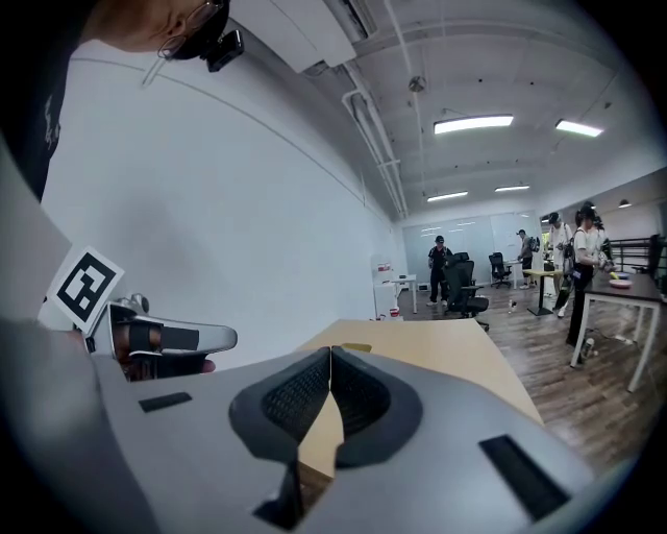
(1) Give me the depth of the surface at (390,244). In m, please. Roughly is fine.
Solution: 3.81
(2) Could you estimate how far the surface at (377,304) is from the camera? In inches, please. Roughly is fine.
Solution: 85
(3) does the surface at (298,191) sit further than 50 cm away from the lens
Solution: yes
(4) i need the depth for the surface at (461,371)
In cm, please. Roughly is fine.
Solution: 41
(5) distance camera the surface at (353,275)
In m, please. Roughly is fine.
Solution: 1.62
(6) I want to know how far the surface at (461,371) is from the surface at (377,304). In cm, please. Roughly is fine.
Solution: 176
